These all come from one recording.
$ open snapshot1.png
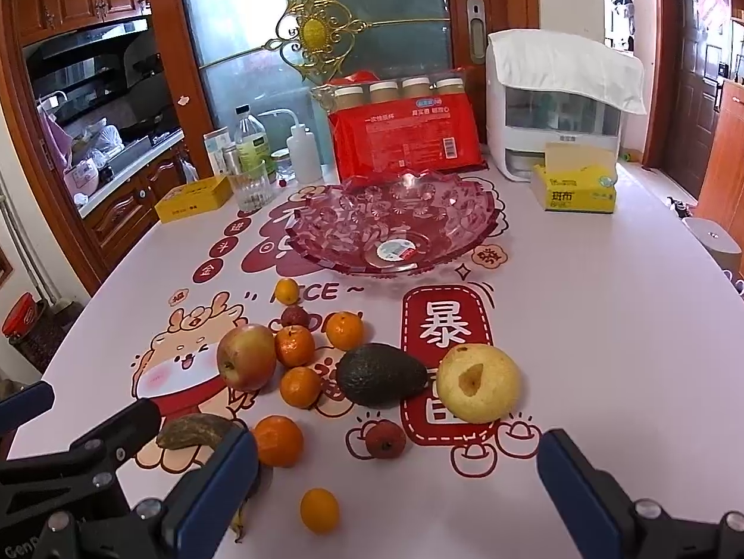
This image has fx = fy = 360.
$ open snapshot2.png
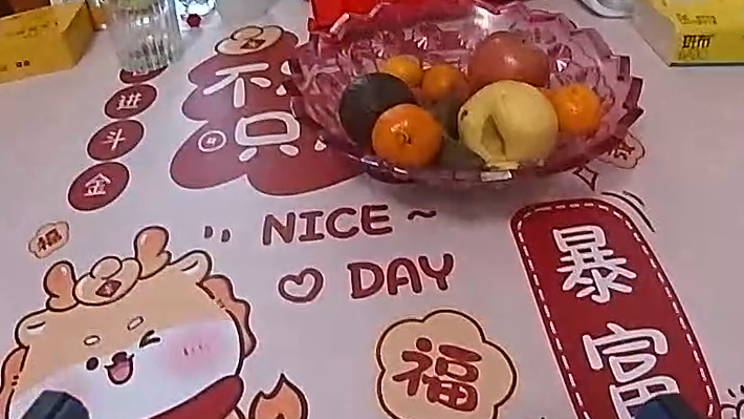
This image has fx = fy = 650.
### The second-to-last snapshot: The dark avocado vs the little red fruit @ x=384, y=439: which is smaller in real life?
the little red fruit

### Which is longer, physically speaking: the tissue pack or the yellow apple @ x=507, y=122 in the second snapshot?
the tissue pack

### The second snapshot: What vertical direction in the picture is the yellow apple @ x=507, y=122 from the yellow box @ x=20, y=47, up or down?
down

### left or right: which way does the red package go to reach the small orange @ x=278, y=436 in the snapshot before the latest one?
left

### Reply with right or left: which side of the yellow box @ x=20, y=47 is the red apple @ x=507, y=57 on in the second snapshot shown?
right

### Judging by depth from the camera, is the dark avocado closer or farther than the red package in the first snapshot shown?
closer

